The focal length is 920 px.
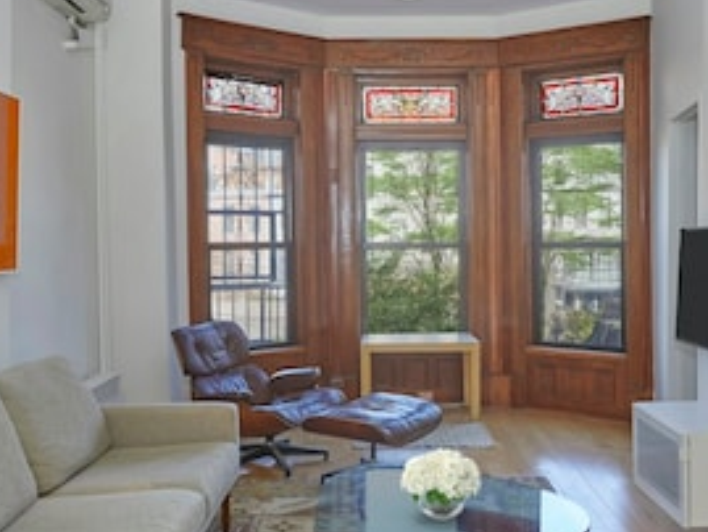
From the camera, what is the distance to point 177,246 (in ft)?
19.0

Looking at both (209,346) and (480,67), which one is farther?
(480,67)

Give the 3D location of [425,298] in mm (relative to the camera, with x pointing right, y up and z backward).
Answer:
(557, -260, -7103)

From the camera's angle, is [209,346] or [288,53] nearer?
[209,346]

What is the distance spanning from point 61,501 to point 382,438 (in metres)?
1.99

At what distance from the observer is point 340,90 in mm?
6857

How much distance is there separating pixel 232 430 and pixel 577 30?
415 cm

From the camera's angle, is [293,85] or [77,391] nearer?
[77,391]

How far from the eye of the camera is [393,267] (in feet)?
23.3

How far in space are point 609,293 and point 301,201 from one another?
2345mm

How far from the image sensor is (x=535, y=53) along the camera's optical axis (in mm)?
6775

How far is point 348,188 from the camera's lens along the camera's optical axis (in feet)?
22.4

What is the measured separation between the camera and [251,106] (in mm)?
6571

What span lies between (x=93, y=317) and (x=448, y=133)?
10.2ft

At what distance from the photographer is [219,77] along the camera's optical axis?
6397 millimetres

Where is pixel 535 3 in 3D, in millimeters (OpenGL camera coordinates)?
(1295, 1852, -6568)

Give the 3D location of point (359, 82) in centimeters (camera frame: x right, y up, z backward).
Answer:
(5, 138, -701)

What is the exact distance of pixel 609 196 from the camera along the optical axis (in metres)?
6.64

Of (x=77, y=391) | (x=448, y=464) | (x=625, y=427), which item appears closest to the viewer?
(x=448, y=464)

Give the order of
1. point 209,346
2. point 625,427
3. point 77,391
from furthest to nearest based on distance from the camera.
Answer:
1. point 625,427
2. point 209,346
3. point 77,391

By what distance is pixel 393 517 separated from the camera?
3110mm

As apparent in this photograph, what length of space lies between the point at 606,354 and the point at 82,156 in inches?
148

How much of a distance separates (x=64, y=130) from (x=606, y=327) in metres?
3.95
